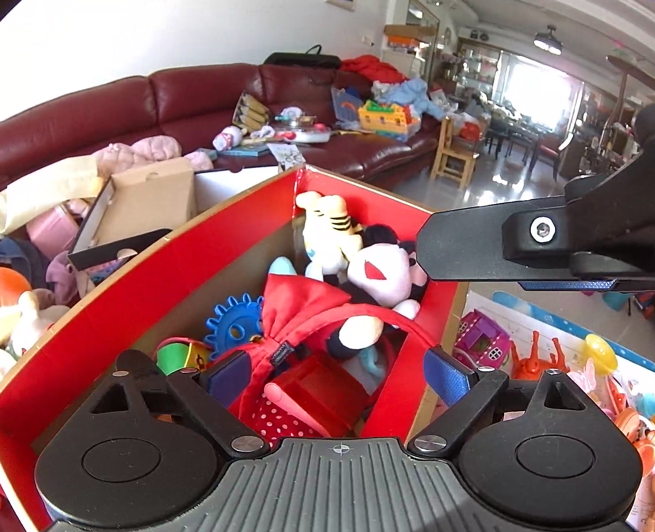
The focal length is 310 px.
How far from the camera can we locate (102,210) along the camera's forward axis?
1.788ft

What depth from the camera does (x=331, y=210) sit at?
1.115ft

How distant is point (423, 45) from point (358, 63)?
94.8 cm

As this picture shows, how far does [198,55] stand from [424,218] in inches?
66.16

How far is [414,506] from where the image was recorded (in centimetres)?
4.1

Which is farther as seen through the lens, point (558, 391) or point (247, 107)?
point (247, 107)

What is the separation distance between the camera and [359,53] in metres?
2.44

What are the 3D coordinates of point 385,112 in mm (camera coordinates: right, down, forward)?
(382, -1036, 1887)

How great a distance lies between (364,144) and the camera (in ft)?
5.68

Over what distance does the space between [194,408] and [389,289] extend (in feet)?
0.75

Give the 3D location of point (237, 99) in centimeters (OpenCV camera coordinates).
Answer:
(-48.8, -90.3, 146.5)

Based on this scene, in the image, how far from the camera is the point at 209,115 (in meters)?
1.35

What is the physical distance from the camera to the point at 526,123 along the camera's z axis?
372.3cm

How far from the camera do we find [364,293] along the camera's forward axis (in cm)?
28.5

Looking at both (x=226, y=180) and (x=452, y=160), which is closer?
(x=226, y=180)

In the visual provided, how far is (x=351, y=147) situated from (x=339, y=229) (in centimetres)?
142.3

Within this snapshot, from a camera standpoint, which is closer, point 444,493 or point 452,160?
point 444,493
